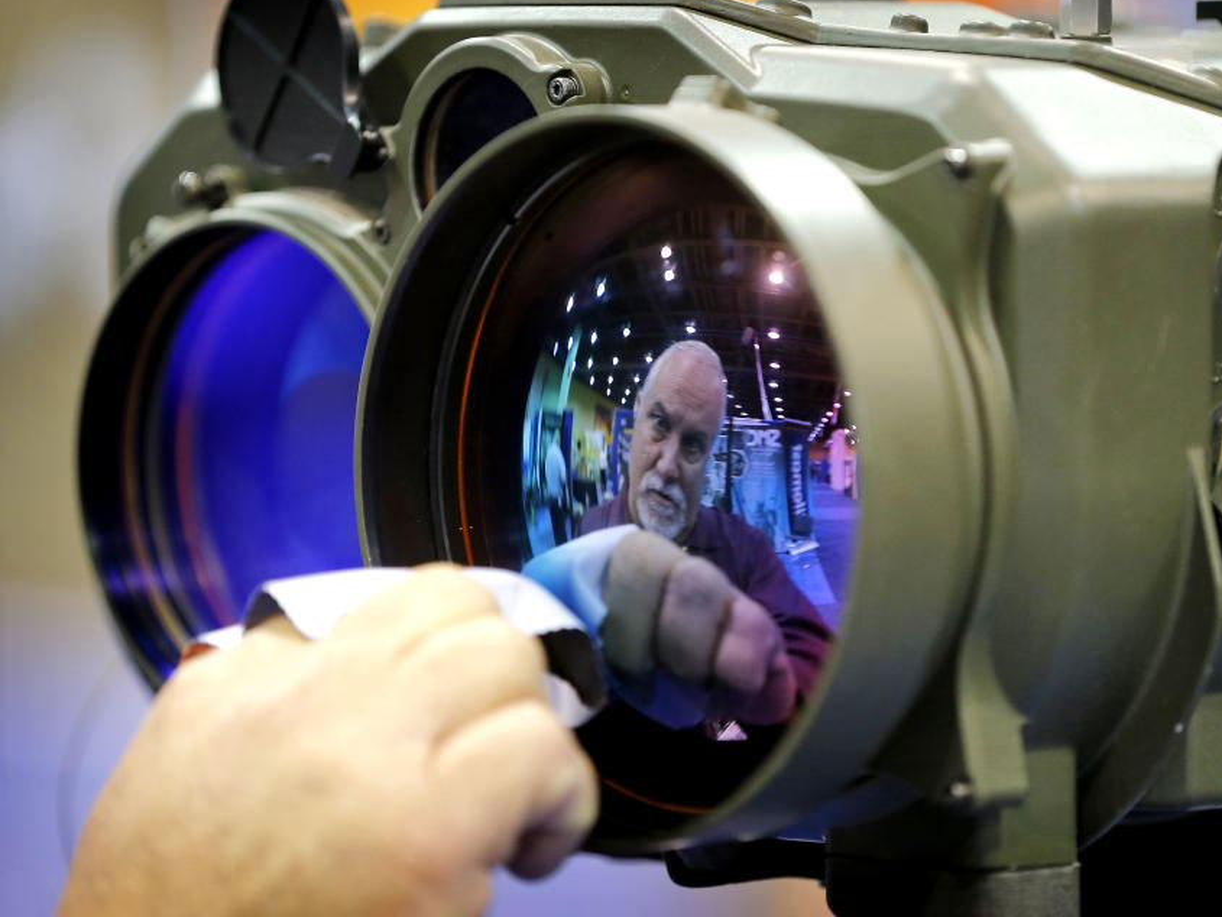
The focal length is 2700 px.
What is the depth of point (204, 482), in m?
0.871
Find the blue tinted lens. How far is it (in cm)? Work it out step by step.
Position in the image: (255, 428)
Endpoints: (226, 622), (287, 237)
Size in pixels = √((287 − 226)² + (622 − 237)²) = 390 px
Physical size ≈ 12.4 cm
Depth = focal length × physical size / size in pixels = 2700 × 12.4 / 390 = 85.8 cm
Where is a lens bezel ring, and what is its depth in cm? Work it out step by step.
Position in the image: (868, 365)
Endpoints: (480, 156), (949, 642)
Size in pixels = √((949 − 480)² + (642 − 156)²) = 675 px
Physical size ≈ 14.0 cm
Depth = focal length × physical size / size in pixels = 2700 × 14.0 / 675 = 56.0 cm
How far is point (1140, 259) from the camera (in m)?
0.576
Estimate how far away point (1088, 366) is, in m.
0.573
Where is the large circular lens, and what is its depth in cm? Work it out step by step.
Position in the image: (683, 436)
Endpoints: (532, 123), (856, 777)
Size in pixels = √((856 − 532)² + (777 − 123)²) = 730 px
Physical size ≈ 16.5 cm
Depth = focal length × physical size / size in pixels = 2700 × 16.5 / 730 = 61.0 cm
